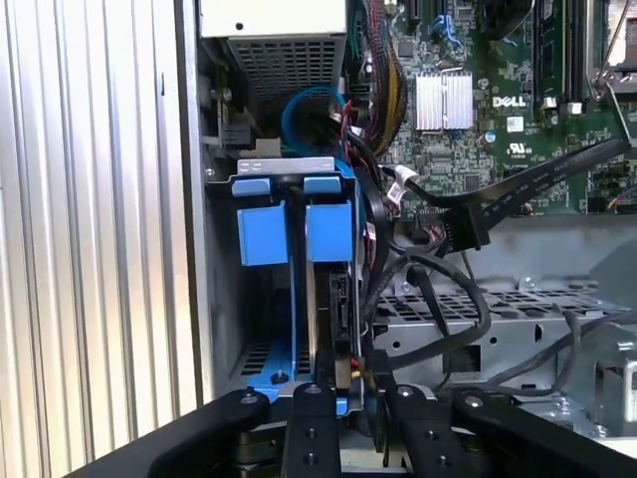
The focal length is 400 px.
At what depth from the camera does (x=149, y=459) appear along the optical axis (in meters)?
0.081

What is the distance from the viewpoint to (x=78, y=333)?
337 millimetres

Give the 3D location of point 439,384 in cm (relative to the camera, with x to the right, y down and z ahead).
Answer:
(7.3, 8.6, 23.7)

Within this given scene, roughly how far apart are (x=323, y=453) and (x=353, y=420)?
0.118 metres

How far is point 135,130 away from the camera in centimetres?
32.8

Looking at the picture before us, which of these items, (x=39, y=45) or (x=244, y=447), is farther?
(x=39, y=45)

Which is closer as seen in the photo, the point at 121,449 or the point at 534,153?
the point at 121,449

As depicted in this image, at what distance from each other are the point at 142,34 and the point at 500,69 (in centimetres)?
29.2

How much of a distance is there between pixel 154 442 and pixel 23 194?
0.332 m

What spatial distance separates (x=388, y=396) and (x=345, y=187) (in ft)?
0.321

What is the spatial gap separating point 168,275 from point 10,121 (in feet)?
0.598

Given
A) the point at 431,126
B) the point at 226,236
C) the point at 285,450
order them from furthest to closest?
the point at 431,126, the point at 226,236, the point at 285,450

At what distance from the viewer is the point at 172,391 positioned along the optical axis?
341 mm

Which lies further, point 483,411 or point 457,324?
point 457,324

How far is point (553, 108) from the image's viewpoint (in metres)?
0.303

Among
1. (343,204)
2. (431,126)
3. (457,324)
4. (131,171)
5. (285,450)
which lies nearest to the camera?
(285,450)

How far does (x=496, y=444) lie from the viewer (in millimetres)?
93

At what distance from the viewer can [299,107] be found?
0.241 meters

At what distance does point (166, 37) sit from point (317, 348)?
0.288 m

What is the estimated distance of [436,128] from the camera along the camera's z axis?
306 mm

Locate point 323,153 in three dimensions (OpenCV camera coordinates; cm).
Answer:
(0.3, -5.4, 23.9)

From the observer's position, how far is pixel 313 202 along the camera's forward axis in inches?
7.12

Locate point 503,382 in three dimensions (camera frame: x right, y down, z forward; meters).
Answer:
(0.110, 0.084, 0.235)
